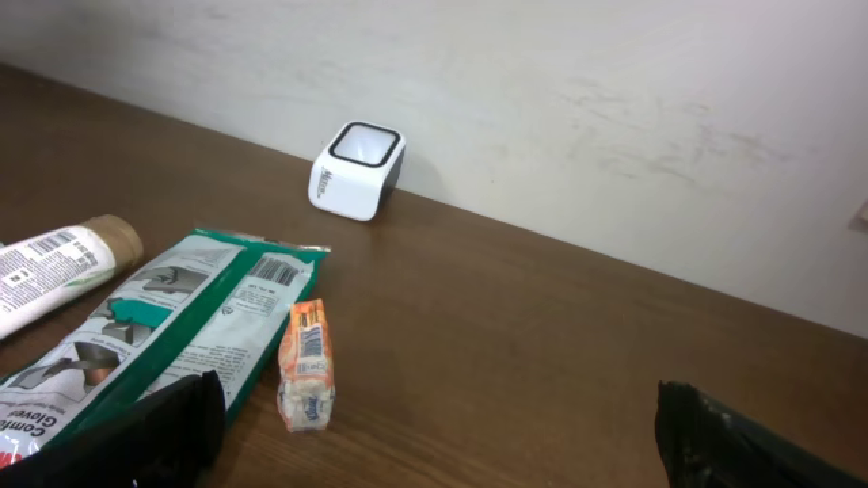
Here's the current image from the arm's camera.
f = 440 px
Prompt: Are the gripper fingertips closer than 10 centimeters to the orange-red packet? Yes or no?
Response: no

